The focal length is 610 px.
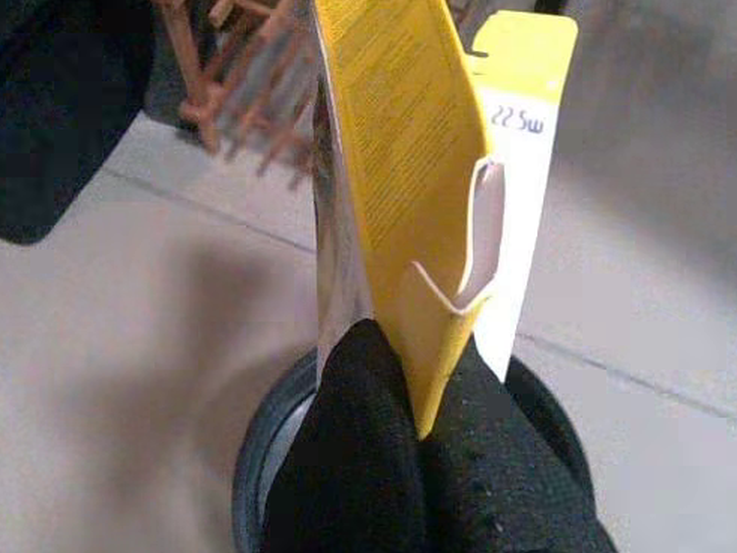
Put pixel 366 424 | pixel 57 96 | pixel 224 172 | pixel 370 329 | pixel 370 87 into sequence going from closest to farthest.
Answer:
1. pixel 366 424
2. pixel 370 329
3. pixel 370 87
4. pixel 57 96
5. pixel 224 172

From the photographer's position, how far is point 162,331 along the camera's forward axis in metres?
0.645

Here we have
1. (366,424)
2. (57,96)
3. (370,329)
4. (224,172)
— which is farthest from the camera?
(224,172)

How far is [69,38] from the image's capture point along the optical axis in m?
0.552

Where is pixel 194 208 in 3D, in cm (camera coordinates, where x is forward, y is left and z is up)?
(69.1, 20.0, 7.8)

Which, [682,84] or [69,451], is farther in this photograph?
[682,84]

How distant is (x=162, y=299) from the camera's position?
0.655 metres

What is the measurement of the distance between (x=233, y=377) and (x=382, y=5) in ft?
1.822

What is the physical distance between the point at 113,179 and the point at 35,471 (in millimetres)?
327

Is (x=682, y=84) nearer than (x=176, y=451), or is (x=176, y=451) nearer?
(x=176, y=451)

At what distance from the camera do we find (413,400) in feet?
0.226

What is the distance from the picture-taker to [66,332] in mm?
631

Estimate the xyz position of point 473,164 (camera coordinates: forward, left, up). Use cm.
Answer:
(7.5, -1.3, 1.4)

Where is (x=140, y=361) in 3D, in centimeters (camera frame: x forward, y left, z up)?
(63.2, 24.2, -9.0)

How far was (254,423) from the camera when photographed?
1.341 feet

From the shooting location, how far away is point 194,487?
0.597 m

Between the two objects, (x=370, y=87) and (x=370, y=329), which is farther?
(x=370, y=87)

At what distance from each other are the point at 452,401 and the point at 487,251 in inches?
0.67

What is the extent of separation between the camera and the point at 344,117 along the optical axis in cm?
12.2

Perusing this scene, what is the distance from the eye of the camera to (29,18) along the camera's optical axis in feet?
1.643

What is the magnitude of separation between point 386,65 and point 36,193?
61.3 centimetres

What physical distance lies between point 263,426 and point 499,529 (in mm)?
368

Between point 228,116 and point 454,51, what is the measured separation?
0.668m
